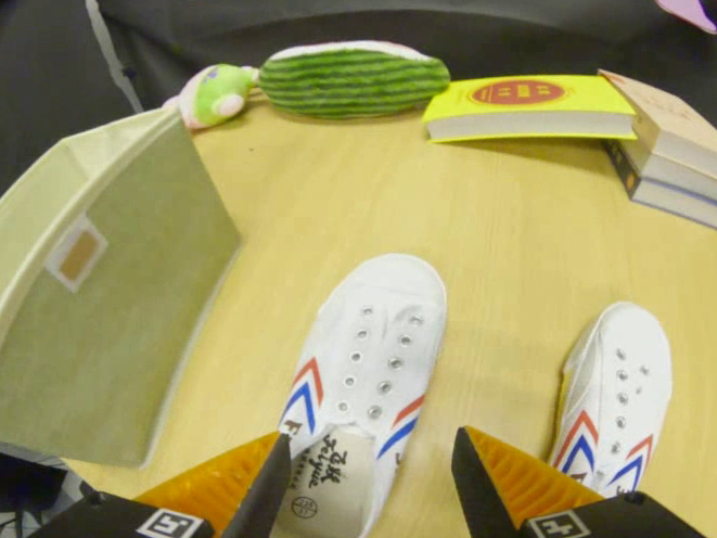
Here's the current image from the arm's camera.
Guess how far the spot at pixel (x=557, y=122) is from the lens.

~338 mm.

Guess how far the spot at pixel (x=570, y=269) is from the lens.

~285 mm.

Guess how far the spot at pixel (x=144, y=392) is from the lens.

~227 mm.

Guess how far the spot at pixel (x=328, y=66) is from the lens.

~420 mm.

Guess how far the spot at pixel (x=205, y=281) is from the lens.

~303 mm.

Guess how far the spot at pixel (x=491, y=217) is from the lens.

~341 mm.

